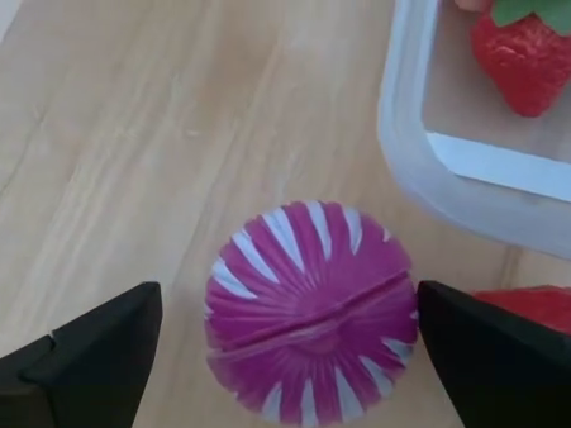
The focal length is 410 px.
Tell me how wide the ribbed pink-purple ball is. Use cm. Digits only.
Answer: 5.0
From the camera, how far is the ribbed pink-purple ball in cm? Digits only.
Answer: 9.1
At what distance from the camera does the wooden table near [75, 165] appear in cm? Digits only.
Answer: 13.8
